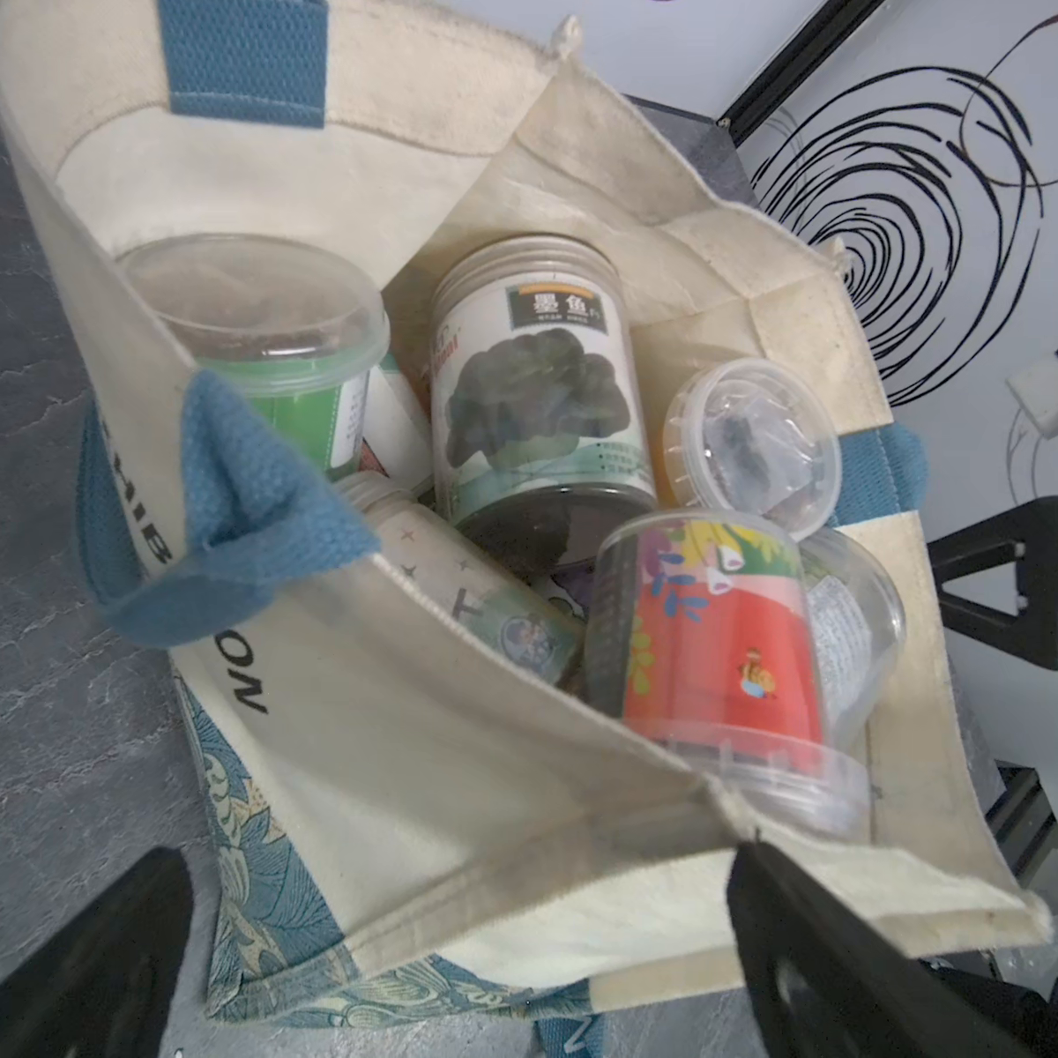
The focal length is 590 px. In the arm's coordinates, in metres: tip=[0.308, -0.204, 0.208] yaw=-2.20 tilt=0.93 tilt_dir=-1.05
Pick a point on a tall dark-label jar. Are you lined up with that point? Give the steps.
Tall dark-label jar: pixel (531, 395)
Going straight down, the gripper lands at: (278, 820)
Error right in the image ≈ 0.059 m
Error up in the image ≈ 0.130 m
Image right, in the arm's axes = (cos(yaw), sin(yaw)) = (cos(-2.20), sin(-2.20)) = (-0.589, -0.808)
Image up, in the arm's axes = (-sin(yaw), cos(yaw)) = (0.808, -0.589)
Move = error right × image right + error up × image up = 0.059 × (-0.589, -0.808) + 0.130 × (0.808, -0.589) = (0.070, -0.124) m
New position = tip + move = (0.308, -0.204) + (0.070, -0.124) = (0.378, -0.328) m
Distance to move = √(0.070² + (-0.124)²) = 0.142 m
Lined up (within 0.02 m)? 0.142 ≥ 0.02, so no
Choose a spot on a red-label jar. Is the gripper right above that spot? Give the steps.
Red-label jar: pixel (715, 641)
Going straight down, the gripper lands at: (278, 820)
Error right in the image ≈ 0.064 m
Error up in the image ≈ 0.039 m
Image right, in the arm's axes = (cos(yaw), sin(yaw)) = (cos(-2.20), sin(-2.20)) = (-0.589, -0.808)
Image up, in the arm's axes = (-sin(yaw), cos(yaw)) = (0.808, -0.589)
Move = error right × image right + error up × image up = 0.064 × (-0.589, -0.808) + 0.039 × (0.808, -0.589) = (-0.006, -0.075) m
New position = tip + move = (0.308, -0.204) + (-0.006, -0.075) = (0.302, -0.279) m
Distance to move = √((-0.006)² + (-0.075)²) = 0.075 m
Lined up (within 0.02 m)? 0.075 ≥ 0.02, so no
